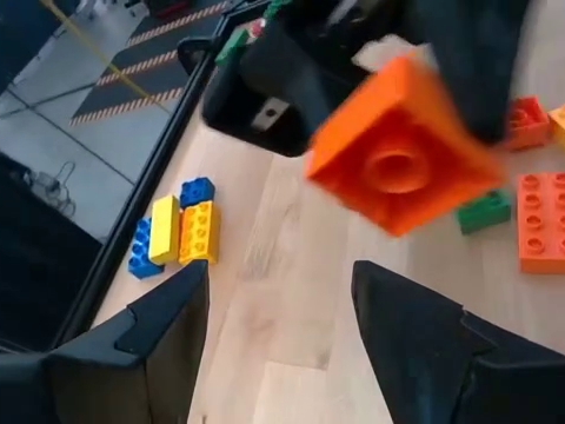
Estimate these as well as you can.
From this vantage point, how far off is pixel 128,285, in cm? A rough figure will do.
39 cm
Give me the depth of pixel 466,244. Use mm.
274 mm
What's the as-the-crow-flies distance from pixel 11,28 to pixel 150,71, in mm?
2878 mm
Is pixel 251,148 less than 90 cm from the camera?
yes
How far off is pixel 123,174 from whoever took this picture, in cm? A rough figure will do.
223 cm
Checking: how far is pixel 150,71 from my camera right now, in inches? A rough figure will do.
118 in
